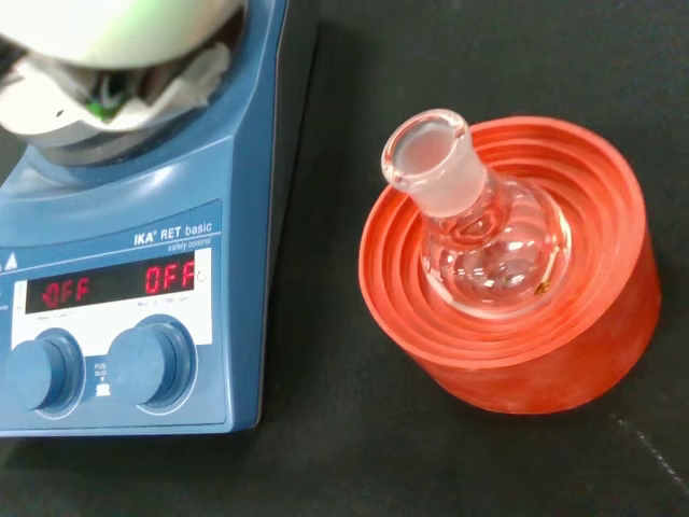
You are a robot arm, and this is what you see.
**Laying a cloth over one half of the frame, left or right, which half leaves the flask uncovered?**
Left

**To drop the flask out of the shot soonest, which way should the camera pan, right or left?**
Left

